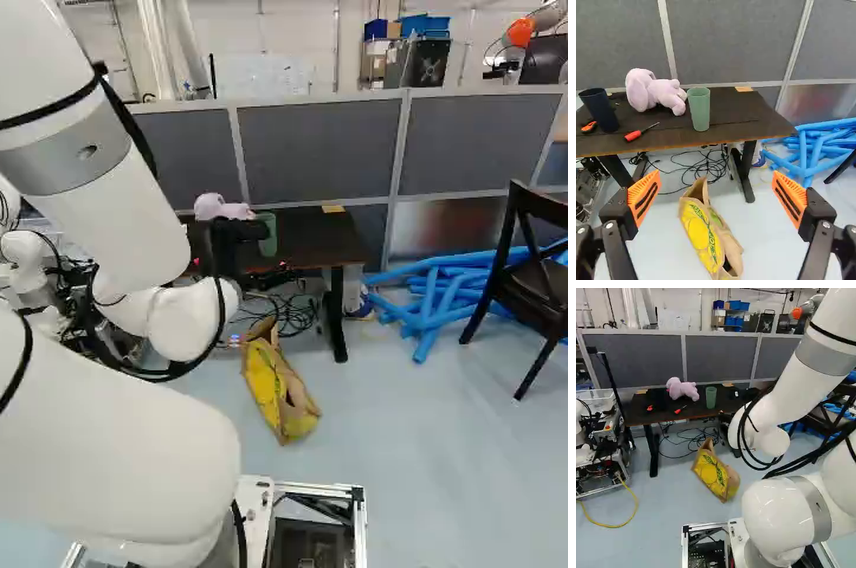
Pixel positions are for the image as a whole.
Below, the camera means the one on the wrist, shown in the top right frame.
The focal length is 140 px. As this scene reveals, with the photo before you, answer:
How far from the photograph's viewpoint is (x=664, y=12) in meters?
0.74

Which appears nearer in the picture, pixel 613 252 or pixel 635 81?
pixel 613 252

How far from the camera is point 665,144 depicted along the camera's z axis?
0.55 metres

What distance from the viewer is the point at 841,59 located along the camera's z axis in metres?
1.09

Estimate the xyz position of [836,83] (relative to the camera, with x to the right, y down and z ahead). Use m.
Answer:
(1.053, -0.492, 1.226)

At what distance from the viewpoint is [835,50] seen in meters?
1.04

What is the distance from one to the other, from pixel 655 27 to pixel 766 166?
127.6 cm

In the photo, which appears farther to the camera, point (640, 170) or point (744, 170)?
point (640, 170)

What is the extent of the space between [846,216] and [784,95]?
39.89 inches

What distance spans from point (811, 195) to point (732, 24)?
39.31 inches

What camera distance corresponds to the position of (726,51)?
90.4cm

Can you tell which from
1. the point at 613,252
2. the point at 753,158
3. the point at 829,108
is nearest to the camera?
the point at 613,252

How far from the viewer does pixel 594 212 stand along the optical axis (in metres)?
0.94

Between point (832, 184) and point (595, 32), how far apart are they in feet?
6.33

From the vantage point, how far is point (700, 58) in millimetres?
901

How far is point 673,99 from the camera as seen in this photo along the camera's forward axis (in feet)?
2.19

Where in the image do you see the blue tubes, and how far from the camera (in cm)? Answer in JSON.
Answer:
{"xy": [815, 145], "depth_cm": 126.8}

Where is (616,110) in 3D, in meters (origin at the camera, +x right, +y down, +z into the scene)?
(-0.526, -0.154, 0.740)

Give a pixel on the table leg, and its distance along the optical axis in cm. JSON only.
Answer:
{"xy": [743, 175], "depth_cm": 113.3}
